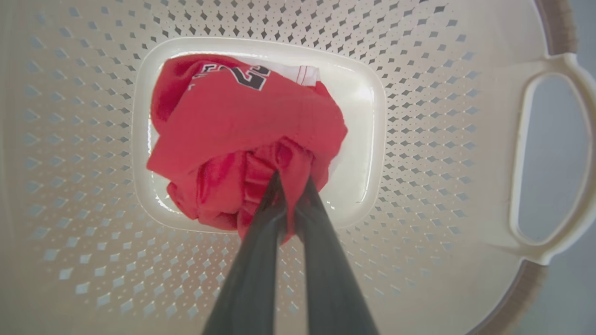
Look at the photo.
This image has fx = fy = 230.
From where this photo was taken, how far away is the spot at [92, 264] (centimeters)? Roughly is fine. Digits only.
14
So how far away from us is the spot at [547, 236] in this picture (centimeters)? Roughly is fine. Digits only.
13
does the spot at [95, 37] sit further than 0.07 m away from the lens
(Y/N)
Y.
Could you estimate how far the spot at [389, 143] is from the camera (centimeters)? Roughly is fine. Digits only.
26
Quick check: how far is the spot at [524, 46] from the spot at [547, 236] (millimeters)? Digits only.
115
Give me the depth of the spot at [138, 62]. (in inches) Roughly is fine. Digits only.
8
